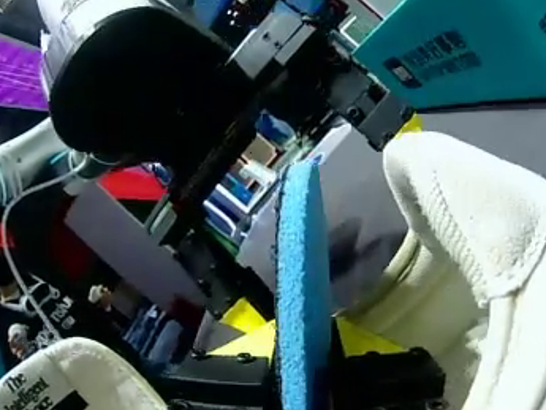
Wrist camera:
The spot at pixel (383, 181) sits 43 cm from the camera.
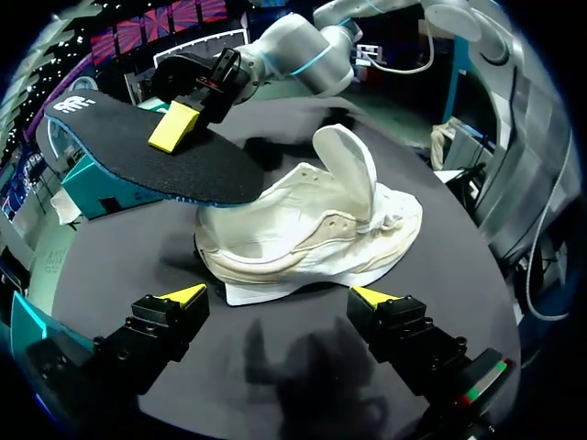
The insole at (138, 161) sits 9 cm from the camera.
